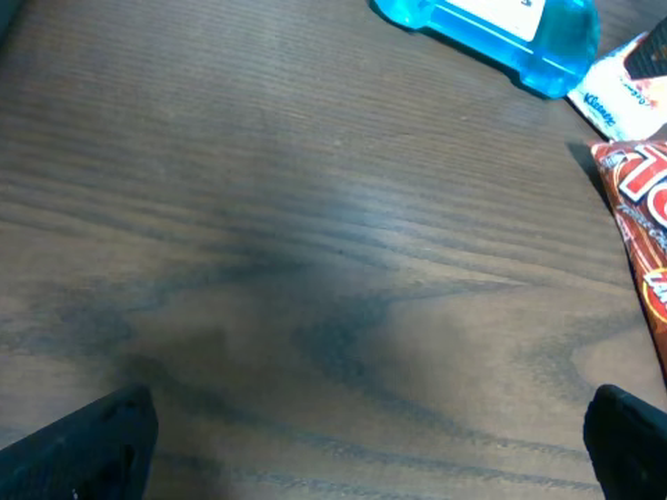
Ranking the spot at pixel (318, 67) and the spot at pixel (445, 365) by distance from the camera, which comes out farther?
The spot at pixel (318, 67)
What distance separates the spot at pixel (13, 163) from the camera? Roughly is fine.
19 centimetres
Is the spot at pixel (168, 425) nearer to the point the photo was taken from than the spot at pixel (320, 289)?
Yes
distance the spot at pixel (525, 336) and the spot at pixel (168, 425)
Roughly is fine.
16 centimetres
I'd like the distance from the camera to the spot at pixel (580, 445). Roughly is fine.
19 centimetres
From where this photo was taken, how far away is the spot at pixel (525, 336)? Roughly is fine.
21 centimetres
